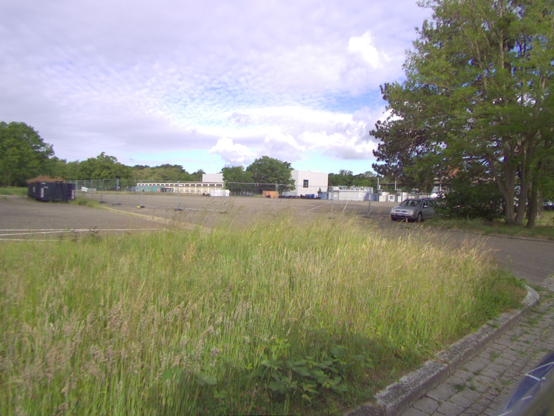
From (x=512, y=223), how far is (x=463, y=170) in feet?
18.4

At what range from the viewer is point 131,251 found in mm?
5516

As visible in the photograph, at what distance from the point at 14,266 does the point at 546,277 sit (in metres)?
9.46

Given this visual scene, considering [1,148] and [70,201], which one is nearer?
[70,201]

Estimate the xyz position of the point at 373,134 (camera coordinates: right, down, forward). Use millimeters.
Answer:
(7432, -5465, 26875)

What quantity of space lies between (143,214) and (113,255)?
14891 millimetres

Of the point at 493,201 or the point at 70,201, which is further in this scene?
the point at 70,201

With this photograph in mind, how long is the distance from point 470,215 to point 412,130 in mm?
9392

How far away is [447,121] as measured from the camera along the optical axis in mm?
19342

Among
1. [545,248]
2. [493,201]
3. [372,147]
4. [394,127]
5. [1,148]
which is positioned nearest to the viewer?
[545,248]

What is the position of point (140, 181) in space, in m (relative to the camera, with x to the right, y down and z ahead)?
(-10.08, -1.90, 24.88)

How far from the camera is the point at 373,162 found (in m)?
26.7

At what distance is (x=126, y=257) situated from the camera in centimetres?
487

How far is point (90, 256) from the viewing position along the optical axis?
16.6ft

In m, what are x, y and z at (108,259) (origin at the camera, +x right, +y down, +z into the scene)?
(-2.60, 0.76, 5.19)

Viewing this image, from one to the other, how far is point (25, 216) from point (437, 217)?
20.1m

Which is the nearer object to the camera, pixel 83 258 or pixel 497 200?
pixel 83 258

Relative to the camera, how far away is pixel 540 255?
1002 cm

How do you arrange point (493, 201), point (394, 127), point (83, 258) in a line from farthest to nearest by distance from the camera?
1. point (394, 127)
2. point (493, 201)
3. point (83, 258)

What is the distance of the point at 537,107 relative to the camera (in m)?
14.3

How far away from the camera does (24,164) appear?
207 feet

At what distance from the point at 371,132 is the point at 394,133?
1704 millimetres

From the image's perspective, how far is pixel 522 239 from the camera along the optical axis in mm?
14445
